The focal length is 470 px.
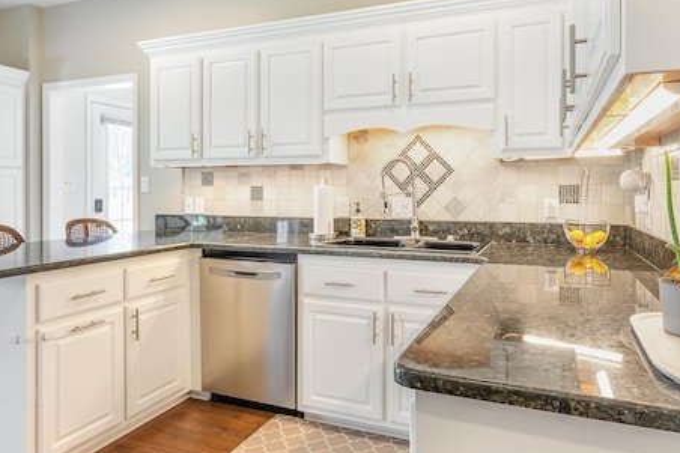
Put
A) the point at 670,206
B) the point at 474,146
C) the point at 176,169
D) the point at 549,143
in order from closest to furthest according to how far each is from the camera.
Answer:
the point at 670,206 → the point at 549,143 → the point at 474,146 → the point at 176,169

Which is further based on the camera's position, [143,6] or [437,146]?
[143,6]

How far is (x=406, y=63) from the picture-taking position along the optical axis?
8.09 ft

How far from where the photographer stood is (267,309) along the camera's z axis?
8.12 ft

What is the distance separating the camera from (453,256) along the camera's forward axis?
2.07 meters

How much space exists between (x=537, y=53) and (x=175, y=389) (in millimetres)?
2531

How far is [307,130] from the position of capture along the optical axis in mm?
2724

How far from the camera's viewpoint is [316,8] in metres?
3.02

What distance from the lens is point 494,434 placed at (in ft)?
2.34

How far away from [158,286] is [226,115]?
1.13 metres

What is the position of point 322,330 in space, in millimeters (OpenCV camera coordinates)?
(-83, 516, 2375)

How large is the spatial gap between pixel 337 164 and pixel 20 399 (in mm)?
1890

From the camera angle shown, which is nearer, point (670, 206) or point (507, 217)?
point (670, 206)

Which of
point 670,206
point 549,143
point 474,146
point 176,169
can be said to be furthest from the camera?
point 176,169

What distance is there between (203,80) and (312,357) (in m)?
1.83

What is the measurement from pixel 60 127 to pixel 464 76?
3368 mm

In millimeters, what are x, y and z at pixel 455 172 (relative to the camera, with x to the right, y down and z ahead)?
(671, -316, 2713)

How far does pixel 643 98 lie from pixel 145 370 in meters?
2.37

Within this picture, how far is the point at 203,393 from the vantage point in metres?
2.72

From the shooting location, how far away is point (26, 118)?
12.9 feet

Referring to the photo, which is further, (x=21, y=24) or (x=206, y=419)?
(x=21, y=24)

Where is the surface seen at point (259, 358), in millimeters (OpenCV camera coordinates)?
(-419, 694, 2522)

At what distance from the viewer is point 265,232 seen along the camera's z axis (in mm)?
3180
